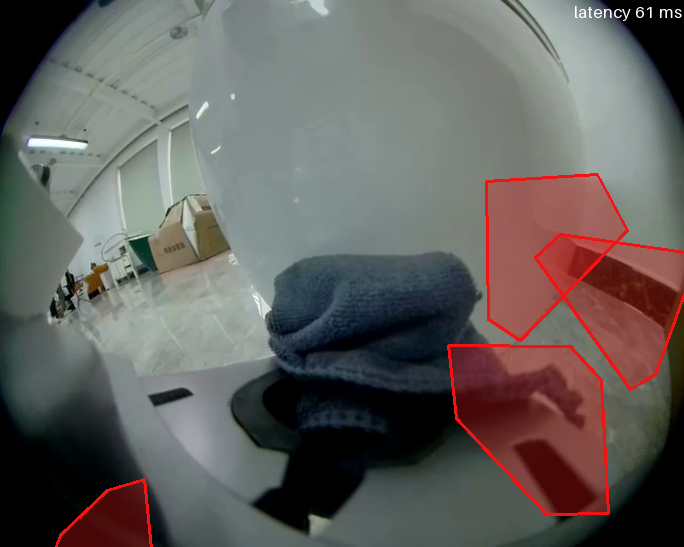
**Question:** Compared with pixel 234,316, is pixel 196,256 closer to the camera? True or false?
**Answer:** False

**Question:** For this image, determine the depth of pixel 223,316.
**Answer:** Depth: 0.377 m.

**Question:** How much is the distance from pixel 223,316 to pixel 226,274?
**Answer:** ~0.461 m

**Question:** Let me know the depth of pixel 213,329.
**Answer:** That's 0.328 m.

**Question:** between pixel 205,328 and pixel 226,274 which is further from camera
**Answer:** Pixel 226,274, it's more distant.

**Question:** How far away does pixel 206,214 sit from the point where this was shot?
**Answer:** Maybe 1.256 m.

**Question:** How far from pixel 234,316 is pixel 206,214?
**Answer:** 1.549 m or so.

